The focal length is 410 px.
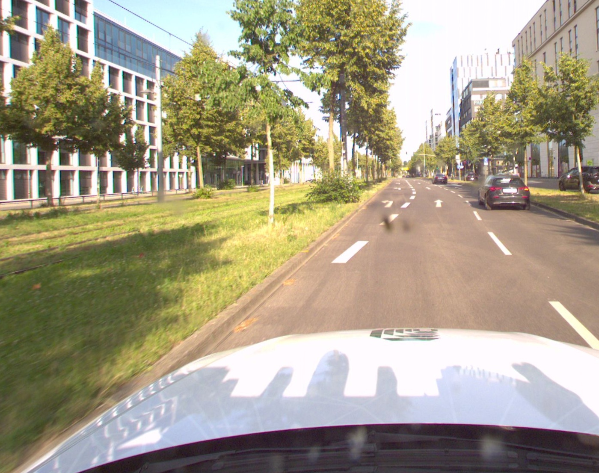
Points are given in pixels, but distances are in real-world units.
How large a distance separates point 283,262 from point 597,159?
45972 mm

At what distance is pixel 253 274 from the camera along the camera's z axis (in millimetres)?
6197

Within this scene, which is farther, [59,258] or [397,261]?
[59,258]

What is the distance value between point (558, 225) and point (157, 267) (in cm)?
1043

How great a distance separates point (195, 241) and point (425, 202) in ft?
45.9

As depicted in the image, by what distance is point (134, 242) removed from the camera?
1084cm

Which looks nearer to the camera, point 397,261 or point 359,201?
point 397,261

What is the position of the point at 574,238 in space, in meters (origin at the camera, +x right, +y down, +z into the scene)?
(6.33, 0.15, 8.54)

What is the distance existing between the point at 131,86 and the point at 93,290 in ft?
213

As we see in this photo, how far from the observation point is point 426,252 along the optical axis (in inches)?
311

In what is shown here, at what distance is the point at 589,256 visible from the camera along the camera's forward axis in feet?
21.7

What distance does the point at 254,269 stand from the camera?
20.8 feet

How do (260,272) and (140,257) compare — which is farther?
(140,257)

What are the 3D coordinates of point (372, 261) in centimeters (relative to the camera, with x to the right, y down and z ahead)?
(131, 45, 728)

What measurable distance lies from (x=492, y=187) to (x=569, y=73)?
7717 mm

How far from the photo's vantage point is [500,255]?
717 cm

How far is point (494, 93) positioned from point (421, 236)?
31.2 metres

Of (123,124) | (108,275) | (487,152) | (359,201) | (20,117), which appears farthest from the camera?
(487,152)

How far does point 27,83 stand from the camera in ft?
108

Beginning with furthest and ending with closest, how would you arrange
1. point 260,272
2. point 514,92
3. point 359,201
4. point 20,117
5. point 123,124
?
1. point 20,117
2. point 514,92
3. point 123,124
4. point 359,201
5. point 260,272

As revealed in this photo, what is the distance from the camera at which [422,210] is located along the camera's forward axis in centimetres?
1682

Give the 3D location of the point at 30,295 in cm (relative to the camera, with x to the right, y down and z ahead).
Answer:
(-333, 67, 654)

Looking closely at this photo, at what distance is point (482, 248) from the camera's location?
7913mm
